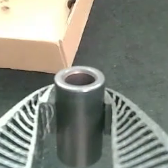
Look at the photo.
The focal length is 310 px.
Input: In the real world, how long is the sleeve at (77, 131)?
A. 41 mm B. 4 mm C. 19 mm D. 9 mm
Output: A. 41 mm
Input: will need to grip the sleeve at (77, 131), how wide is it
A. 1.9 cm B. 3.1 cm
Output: A. 1.9 cm
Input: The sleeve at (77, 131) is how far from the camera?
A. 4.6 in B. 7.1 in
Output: A. 4.6 in
